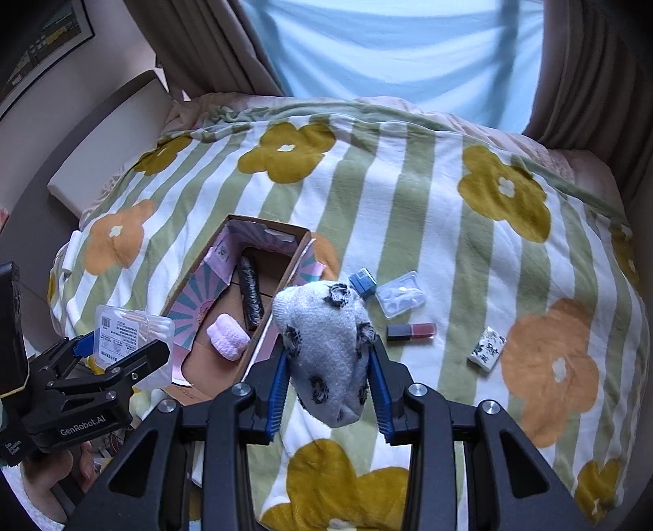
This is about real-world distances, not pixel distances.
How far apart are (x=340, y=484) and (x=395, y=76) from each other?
3.915ft

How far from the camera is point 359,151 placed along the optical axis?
1.848ft

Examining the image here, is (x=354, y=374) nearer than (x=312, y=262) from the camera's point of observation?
Yes

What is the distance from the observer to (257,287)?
1.435 ft

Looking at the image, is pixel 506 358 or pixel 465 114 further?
pixel 465 114

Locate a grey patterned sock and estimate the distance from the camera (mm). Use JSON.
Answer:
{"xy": [326, 346], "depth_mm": 99}

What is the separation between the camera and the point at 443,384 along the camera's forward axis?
0.339 m

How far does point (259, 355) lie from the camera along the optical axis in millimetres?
312

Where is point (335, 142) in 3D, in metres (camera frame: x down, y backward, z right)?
(-0.360, -0.589, 0.024)

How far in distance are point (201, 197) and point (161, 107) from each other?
677mm

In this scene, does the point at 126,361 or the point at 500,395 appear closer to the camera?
the point at 126,361

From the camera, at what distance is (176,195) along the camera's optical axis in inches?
22.92

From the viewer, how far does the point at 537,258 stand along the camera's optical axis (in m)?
0.353

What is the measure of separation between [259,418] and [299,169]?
1.833ft

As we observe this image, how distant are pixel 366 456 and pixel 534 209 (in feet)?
1.926

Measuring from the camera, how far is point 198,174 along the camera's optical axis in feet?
2.018

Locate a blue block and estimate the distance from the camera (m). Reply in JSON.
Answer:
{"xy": [362, 281], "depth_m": 0.409}

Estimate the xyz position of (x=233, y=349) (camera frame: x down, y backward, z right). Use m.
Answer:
(0.113, -0.370, -0.150)

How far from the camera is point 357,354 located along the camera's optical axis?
101 mm
